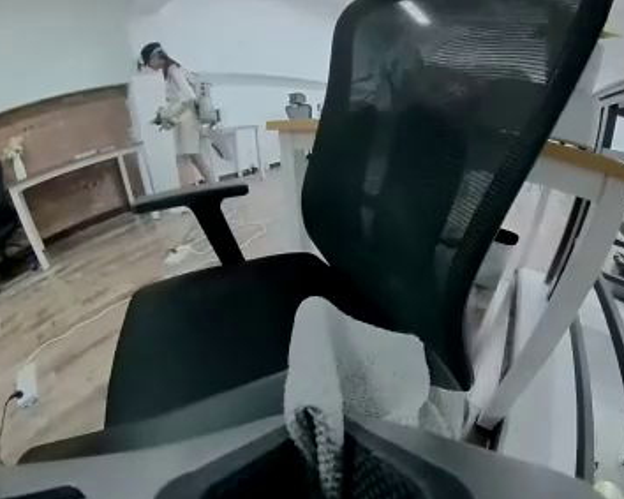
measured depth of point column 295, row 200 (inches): 29.6
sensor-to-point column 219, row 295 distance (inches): 19.9
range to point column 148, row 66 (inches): 93.2
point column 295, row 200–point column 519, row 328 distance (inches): 37.0
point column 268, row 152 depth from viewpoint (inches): 170.4
